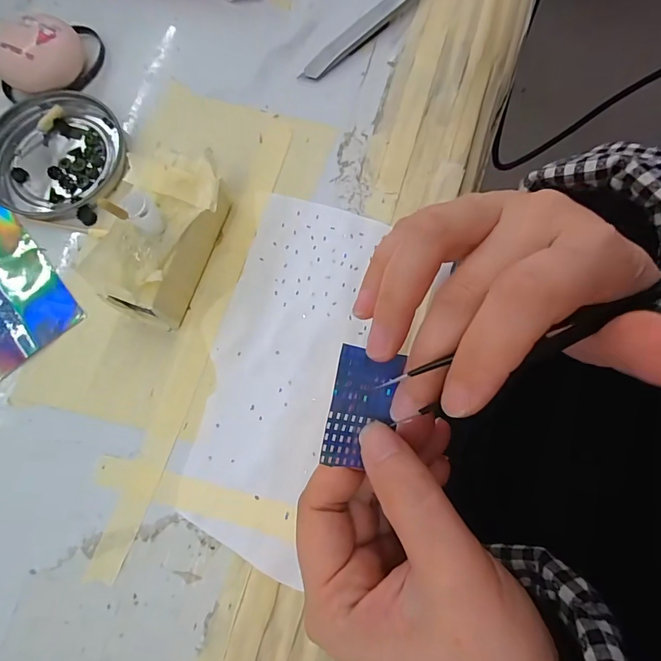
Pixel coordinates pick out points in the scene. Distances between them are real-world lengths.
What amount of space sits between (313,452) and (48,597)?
13.8cm

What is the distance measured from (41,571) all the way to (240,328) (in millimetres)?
147

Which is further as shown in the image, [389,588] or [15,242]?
[15,242]

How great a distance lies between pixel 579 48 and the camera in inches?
53.86

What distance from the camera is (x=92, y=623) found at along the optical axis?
19.2cm

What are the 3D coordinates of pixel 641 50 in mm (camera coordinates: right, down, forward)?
(1025, -917, 1385)

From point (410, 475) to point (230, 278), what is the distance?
5.71 inches

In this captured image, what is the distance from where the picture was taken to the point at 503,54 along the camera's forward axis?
261 millimetres

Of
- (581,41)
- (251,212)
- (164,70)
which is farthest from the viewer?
(581,41)

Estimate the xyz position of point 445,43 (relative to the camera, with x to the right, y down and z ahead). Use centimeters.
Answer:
(6.8, -16.9, 25.4)

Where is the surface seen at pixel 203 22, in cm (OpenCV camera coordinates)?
(-8.0, -19.5, 28.0)

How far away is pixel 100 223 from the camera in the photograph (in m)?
0.246

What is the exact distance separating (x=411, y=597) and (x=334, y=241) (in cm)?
17.1

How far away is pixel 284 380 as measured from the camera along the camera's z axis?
0.215 metres

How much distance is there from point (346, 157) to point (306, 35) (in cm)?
9.2

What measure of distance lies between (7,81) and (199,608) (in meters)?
0.307

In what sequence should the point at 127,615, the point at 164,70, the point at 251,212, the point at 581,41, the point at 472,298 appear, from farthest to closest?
1. the point at 581,41
2. the point at 164,70
3. the point at 251,212
4. the point at 127,615
5. the point at 472,298

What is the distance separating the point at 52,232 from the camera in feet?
0.803

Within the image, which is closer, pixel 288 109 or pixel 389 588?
pixel 389 588

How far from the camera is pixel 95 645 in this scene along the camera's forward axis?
0.189 m

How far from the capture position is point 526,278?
11.1 centimetres

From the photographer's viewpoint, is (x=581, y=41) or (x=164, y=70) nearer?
(x=164, y=70)

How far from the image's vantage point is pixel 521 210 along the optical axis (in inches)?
5.65
